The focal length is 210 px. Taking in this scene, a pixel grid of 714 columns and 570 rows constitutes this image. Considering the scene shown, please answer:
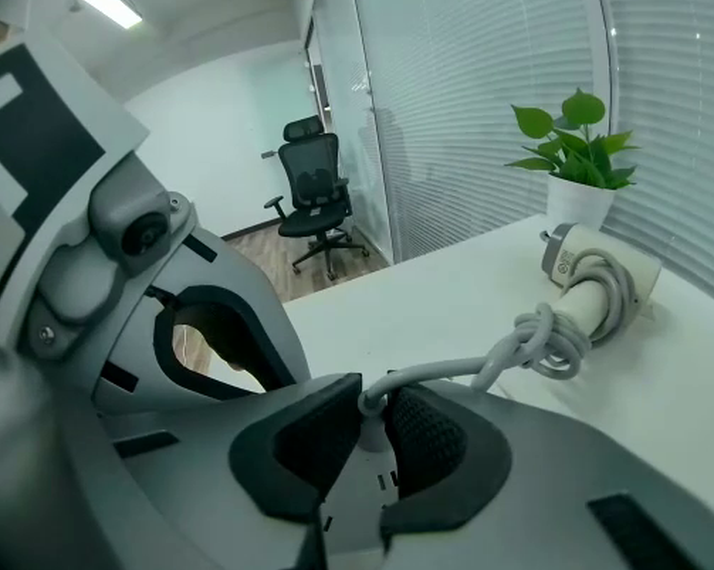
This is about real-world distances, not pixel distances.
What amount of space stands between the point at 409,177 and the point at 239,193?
258.4 centimetres

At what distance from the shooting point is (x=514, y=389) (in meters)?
0.126

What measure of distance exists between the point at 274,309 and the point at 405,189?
3.574ft

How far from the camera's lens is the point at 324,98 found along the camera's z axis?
84.91 inches

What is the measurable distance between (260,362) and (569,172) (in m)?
0.388

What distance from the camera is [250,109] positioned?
82.26 inches

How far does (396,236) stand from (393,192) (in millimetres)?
313

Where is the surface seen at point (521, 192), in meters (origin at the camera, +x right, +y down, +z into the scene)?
(0.422, -0.236, 0.426)

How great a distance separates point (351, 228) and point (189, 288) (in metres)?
2.289

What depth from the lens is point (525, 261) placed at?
233mm

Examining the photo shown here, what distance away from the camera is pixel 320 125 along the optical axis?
1.472m

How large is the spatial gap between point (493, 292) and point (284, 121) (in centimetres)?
314.2

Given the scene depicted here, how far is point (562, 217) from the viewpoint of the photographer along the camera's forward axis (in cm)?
21.9

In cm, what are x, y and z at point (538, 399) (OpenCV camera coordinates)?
(12.7, 8.6, 11.4)

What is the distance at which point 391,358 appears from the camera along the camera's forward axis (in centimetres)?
17.8

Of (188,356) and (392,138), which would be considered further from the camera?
(188,356)

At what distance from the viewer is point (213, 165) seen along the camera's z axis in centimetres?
232.5

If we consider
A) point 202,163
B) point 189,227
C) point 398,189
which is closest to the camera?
point 189,227

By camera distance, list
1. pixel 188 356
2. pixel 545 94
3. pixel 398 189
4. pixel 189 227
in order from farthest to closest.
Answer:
pixel 188 356, pixel 398 189, pixel 545 94, pixel 189 227

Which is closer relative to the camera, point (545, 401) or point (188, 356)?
point (545, 401)

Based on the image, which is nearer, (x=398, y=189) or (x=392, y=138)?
(x=392, y=138)

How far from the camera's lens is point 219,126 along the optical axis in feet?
6.886

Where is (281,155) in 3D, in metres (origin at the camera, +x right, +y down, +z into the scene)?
(-0.655, -1.074, 1.581)
